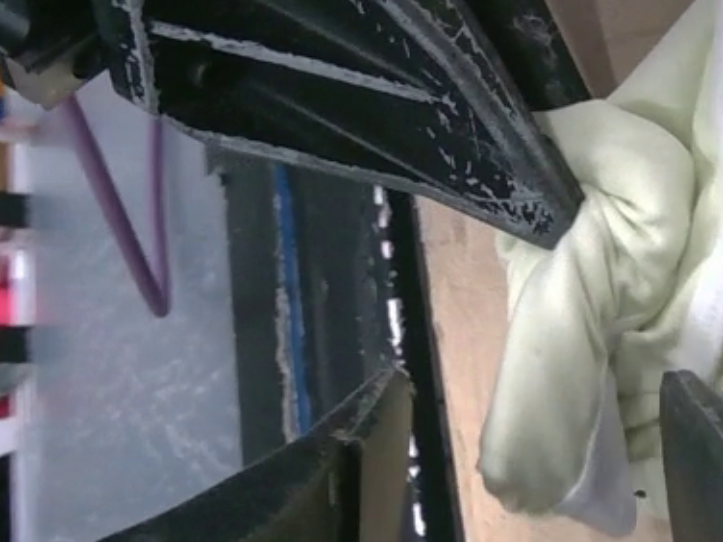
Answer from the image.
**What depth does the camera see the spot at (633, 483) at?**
15.3 centimetres

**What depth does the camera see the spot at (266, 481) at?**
9.7 centimetres

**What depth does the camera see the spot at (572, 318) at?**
13.6 centimetres

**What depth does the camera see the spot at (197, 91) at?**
16.6 centimetres

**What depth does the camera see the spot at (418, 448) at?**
23.7 centimetres

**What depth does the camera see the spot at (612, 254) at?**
14.2 centimetres

